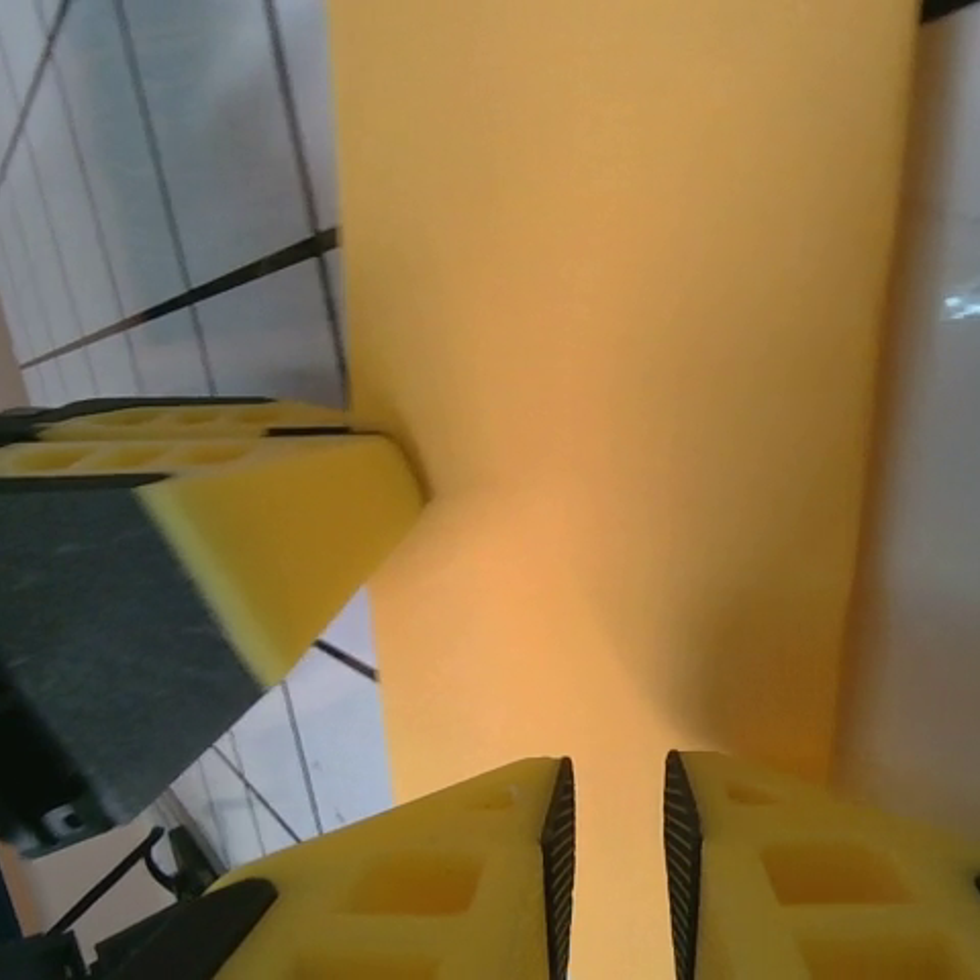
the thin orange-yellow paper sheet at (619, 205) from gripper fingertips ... 3in
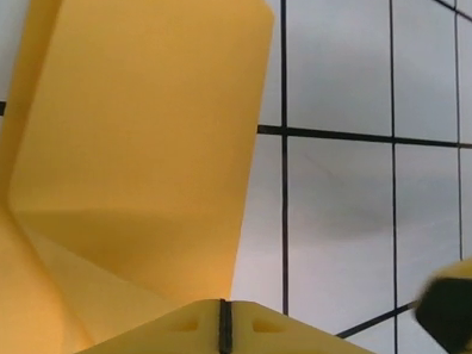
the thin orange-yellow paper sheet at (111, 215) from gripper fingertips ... 3in
